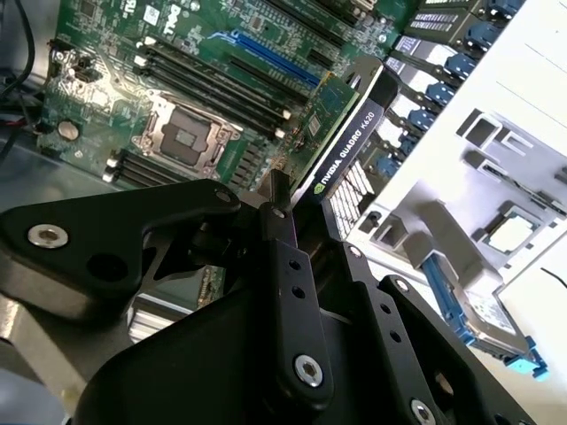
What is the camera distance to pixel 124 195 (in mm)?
86

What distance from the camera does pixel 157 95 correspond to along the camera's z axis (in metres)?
0.350

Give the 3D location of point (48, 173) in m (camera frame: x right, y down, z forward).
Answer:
(-0.247, -0.041, 0.366)

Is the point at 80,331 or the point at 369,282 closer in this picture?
the point at 80,331

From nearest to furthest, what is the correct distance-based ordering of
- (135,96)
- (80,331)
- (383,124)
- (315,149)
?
(80,331) → (315,149) → (383,124) → (135,96)

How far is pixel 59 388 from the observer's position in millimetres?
60

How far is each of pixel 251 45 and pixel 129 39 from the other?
115mm

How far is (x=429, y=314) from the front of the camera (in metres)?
0.100

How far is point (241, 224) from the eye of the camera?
110mm

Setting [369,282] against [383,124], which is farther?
[383,124]

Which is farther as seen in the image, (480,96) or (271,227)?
(480,96)

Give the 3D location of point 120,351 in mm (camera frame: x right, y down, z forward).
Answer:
(-28, 24, 60)

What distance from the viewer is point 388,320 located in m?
0.085

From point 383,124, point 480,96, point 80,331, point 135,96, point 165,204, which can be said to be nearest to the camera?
point 80,331

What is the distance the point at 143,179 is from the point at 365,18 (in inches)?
11.20

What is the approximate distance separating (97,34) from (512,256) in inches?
22.14

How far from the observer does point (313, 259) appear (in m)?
0.126

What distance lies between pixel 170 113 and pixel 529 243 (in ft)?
1.608

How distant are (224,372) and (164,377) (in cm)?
1.1

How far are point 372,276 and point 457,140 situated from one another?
1.145 ft

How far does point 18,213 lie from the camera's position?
2.59 inches

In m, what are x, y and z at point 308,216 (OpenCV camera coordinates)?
(0.010, 0.002, 0.139)

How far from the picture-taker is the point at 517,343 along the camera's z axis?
14.53 inches
